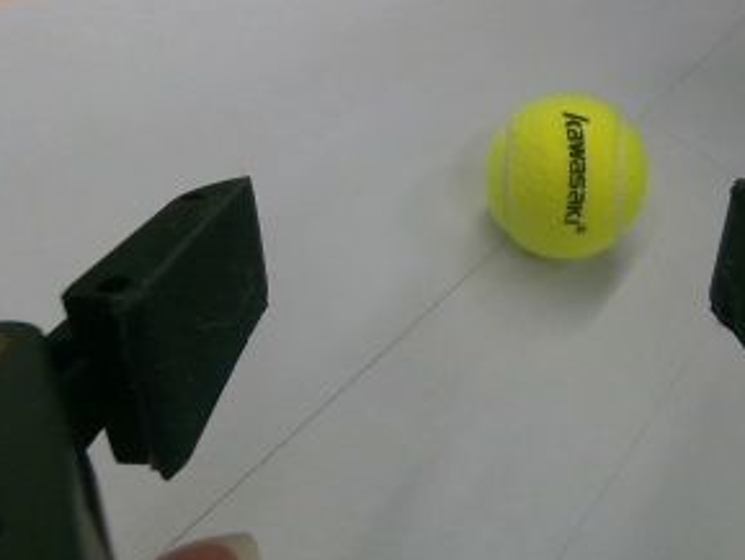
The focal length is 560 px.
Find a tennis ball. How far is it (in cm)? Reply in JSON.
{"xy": [565, 174], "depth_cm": 20.4}
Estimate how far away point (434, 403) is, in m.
0.204
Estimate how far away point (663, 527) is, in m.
0.190
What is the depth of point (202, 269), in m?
0.080
